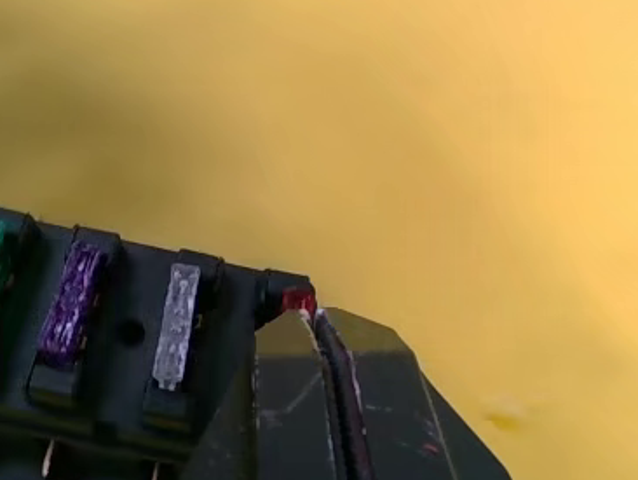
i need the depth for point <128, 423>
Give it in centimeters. 11.4 cm
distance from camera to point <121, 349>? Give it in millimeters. 119 mm
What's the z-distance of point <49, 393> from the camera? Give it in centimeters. 10.9 cm
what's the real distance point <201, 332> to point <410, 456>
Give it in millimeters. 67 mm
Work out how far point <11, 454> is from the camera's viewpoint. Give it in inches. 4.7 in
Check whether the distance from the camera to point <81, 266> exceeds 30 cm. no
